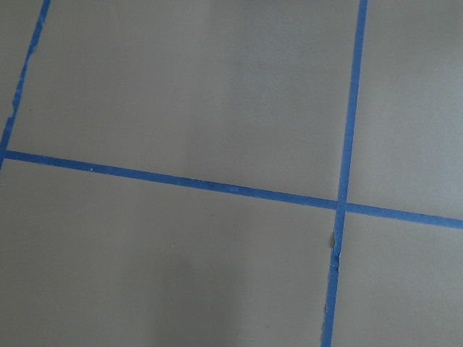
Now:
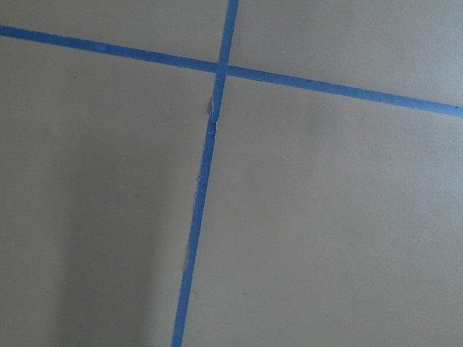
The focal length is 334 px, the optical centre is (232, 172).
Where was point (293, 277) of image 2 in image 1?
out of view
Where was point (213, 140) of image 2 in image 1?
[337, 272]
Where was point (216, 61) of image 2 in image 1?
[336, 199]
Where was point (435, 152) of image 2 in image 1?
out of view
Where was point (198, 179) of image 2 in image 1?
[325, 311]
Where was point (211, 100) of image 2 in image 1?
[333, 234]
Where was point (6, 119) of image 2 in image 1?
[152, 254]
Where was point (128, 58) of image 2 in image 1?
[258, 198]
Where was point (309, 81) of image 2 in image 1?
[423, 215]
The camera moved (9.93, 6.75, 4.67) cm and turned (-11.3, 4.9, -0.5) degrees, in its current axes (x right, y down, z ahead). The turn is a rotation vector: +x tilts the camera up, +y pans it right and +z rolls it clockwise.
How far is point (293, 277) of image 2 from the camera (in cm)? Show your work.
In image 1: out of view, so can't triangulate
Depth ≈ 34.3 cm
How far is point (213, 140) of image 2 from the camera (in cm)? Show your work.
In image 1: (337, 272)
Lens distortion: small
Corrected for the turn = (337, 272) rotated by (11.3, -4.9, 0.5) degrees = (302, 203)
Disparity in x = 302 − 213 = 89 px
Pixels from centre = 302 − 232 = 70 px
Depth = (focal length × move right − pixels from centre × move ahead) ÷ disparity = (334 × 9.93 − 70 × 4.67) ÷ 89 = (3316.62 − 326.9) ÷ 89 = 2989.72 ÷ 89 = 33.6 cm
